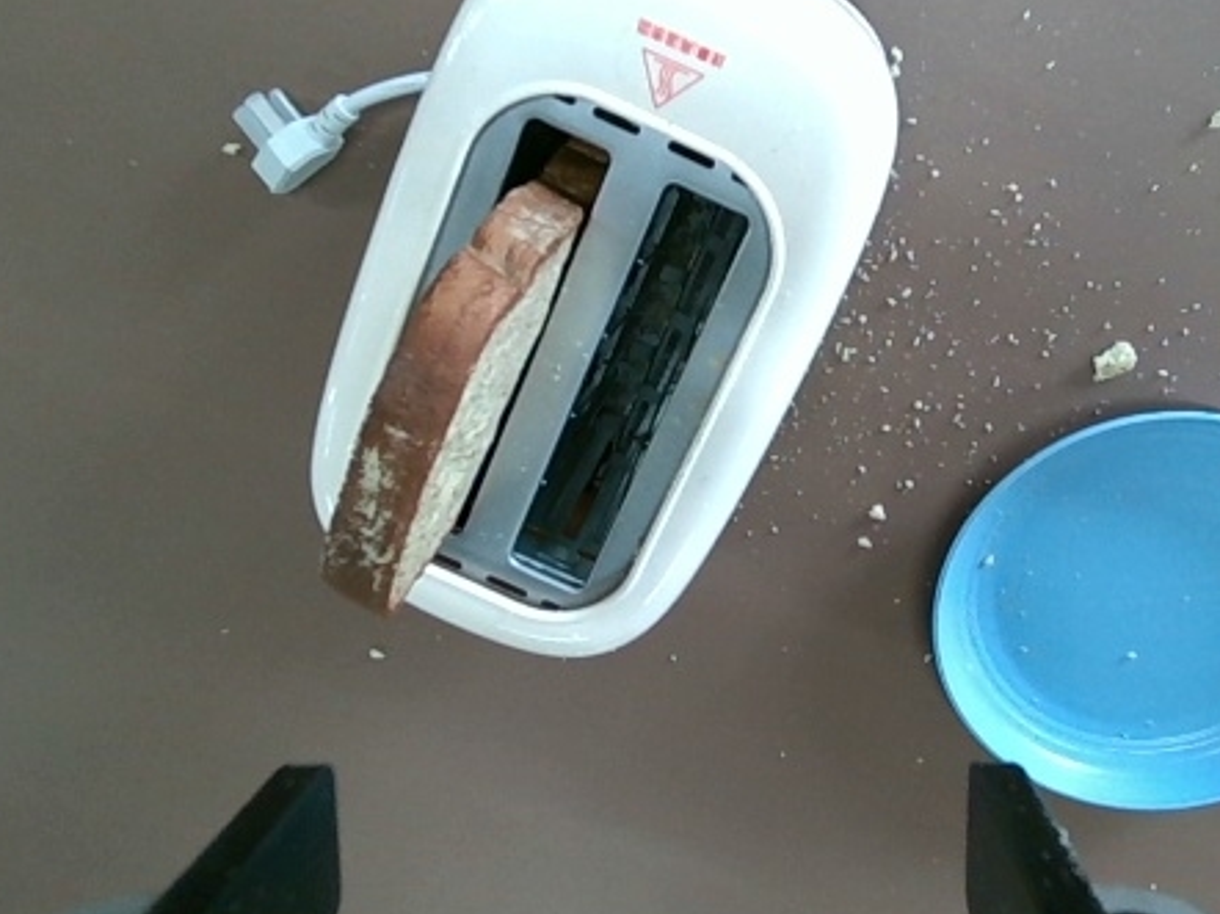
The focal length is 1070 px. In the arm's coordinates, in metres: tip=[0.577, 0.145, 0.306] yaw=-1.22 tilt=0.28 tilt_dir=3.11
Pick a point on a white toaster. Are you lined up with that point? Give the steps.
White toaster: pixel (741, 37)
Going straight down, the gripper lands at: (743, 417)
Error right in the image ≈ 0.000 m
Error up in the image ≈ 0.103 m
Image right, in the arm's axes = (cos(yaw), sin(yaw)) = (cos(-1.22), sin(-1.22)) = (0.344, -0.939)
Image up, in the arm's axes = (-sin(yaw), cos(yaw)) = (0.939, 0.344)
Move = error right · image right + error up · image up = 0.000 · (0.344, -0.939) + 0.103 · (0.939, 0.344) = (0.097, 0.035) m
New position = tip + move = (0.577, 0.145) + (0.097, 0.035) = (0.674, 0.180) m
Length of the move = √(0.097² + 0.035²) = 0.103 m
Lined up (within 0.02 m)? 0.103 ≥ 0.02, so no
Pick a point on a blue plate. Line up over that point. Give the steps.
Blue plate: pixel (1171, 603)
Going straight down, the gripper lands at: (743, 417)
Error right in the image ≈ 0.178 m
Error up in the image ≈ -0.148 m
Image right, in the arm's axes = (cos(yaw), sin(yaw)) = (cos(-1.22), sin(-1.22)) = (0.344, -0.939)
Image up, in the arm's axes = (-sin(yaw), cos(yaw)) = (0.939, 0.344)
Move = error right · image right + error up · image up = 0.178 · (0.344, -0.939) + (-0.148) · (0.939, 0.344) = (-0.078, -0.218) m
New position = tip + move = (0.577, 0.145) + (-0.078, -0.218) = (0.499, -0.073) m
Length of the move = √((-0.078)² + (-0.218)²) = 0.232 m
Lined up already (within 0.02 m)? 0.232 ≥ 0.02, so no
